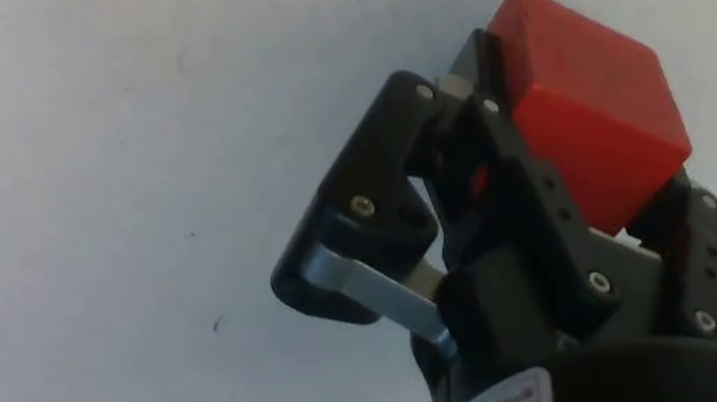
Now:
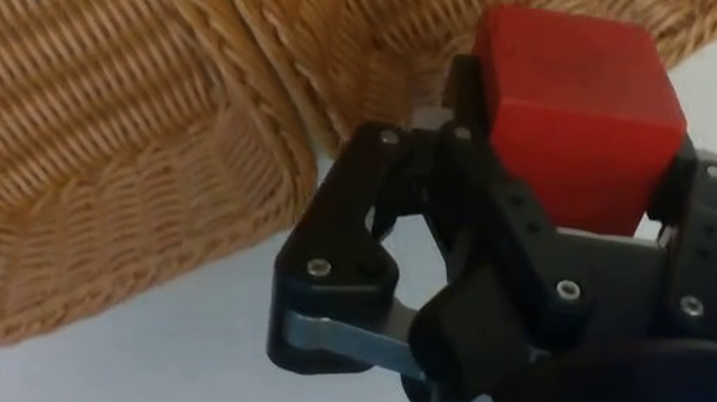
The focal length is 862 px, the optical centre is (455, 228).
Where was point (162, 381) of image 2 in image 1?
[56, 101]
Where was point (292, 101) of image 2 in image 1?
out of view
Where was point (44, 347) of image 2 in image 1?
out of view
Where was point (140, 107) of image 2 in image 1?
out of view
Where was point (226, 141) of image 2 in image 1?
out of view
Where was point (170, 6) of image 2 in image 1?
out of view
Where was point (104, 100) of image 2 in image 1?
out of view
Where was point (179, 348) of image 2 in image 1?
[78, 52]
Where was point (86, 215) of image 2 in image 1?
out of view
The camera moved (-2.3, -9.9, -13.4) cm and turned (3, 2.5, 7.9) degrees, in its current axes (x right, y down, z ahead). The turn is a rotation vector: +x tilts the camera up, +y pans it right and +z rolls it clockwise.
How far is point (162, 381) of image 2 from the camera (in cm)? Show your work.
Same point in image 1: (56, 101)
Lens distortion: small
Without the rotation = (56, 101) rotated by (-3, -2.5, -7.9) degrees = (1, 204)
Disparity in y = 204 - 381 = -177 px
Pixels from centre = 204 - 228 = -24 px
Depth = (focal length × move down - pixels from centre × move ahead) / disparity = (862 × (-9.9) - (-24) × (-13.4)) / (-177) = (-8533.8 - 321.6) / (-177) = -8855.4 / (-177) = 50.0 cm
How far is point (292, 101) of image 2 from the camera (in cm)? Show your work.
Same point in image 1: out of view, so can't triangulate
Estimated depth ≈ 33.9 cm
